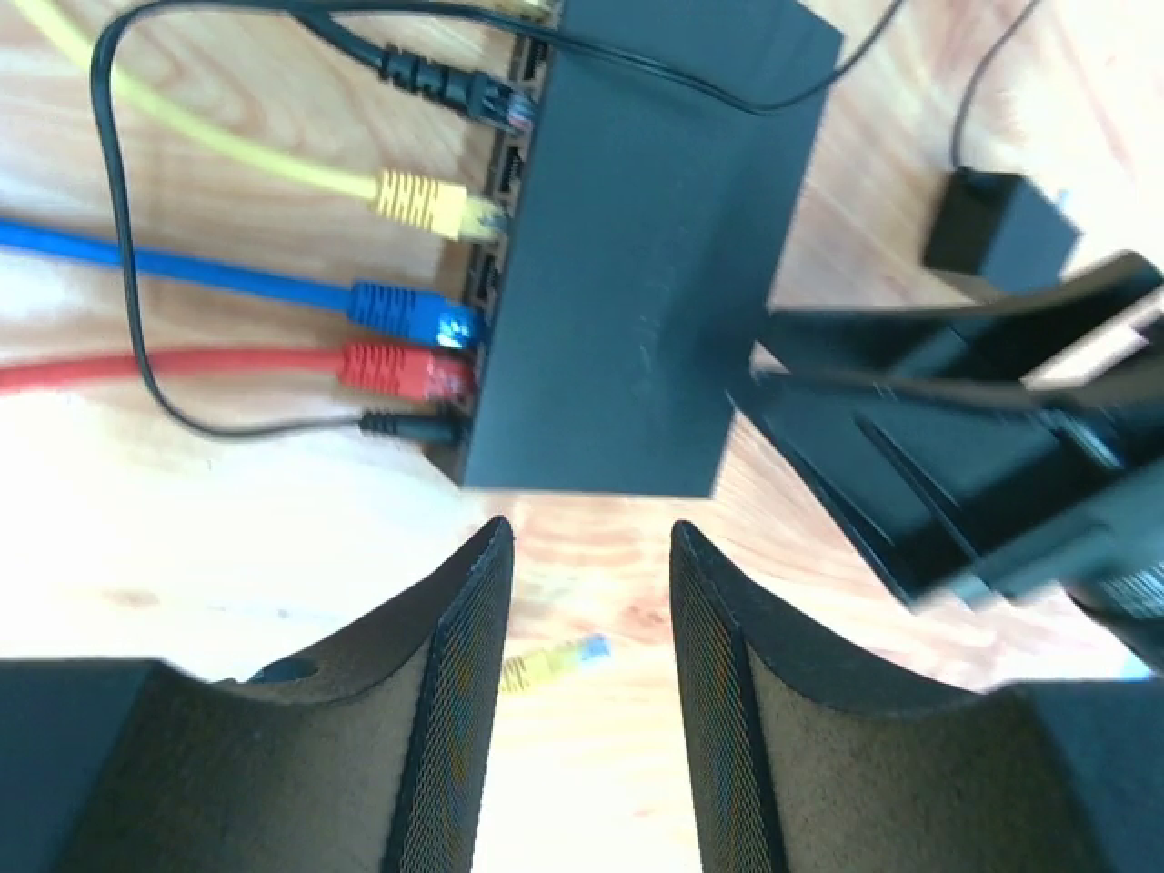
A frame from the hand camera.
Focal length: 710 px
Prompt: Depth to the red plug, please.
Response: Roughly 18.4 cm

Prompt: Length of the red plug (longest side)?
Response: Roughly 3.4 cm

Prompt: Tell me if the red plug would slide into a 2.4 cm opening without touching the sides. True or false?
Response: True

